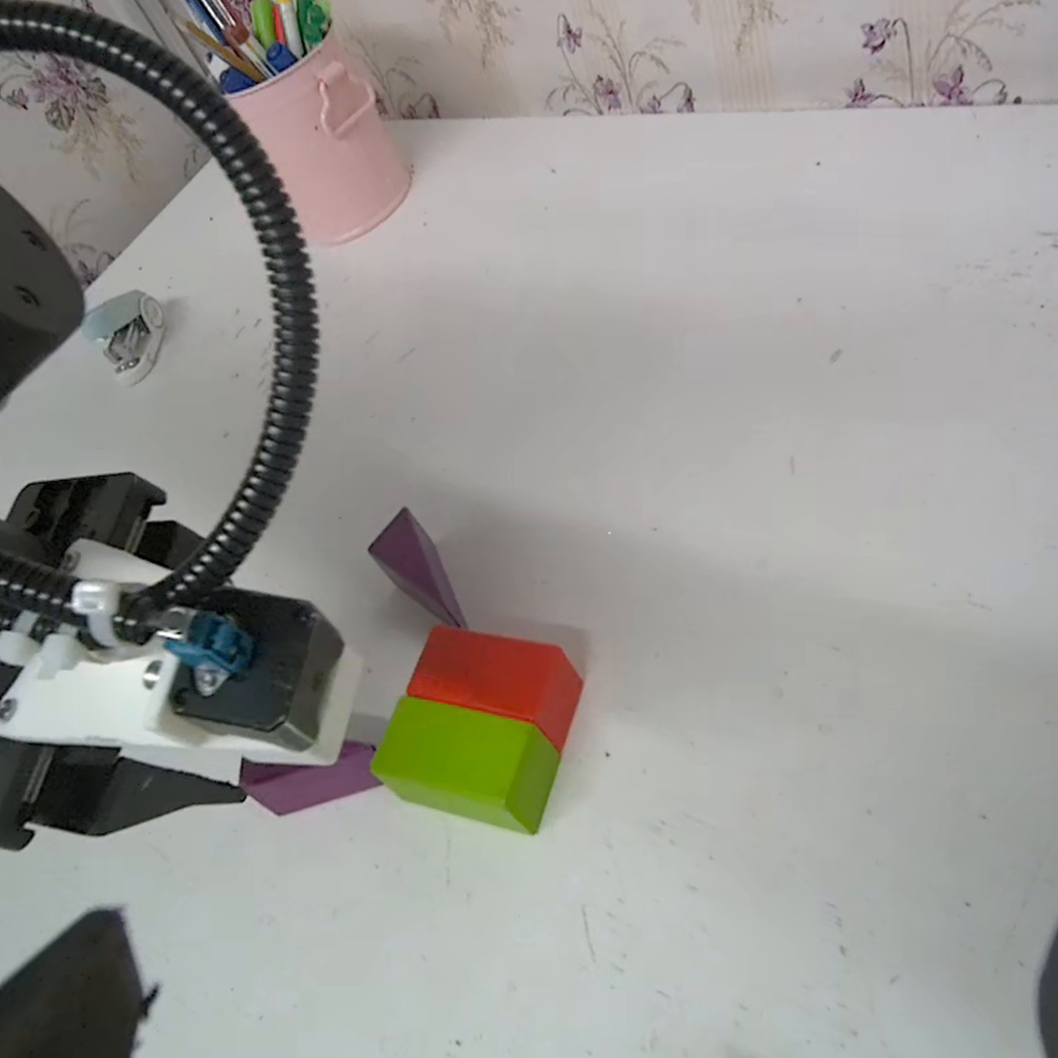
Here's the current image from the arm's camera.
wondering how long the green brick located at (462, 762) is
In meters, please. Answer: 0.065 m
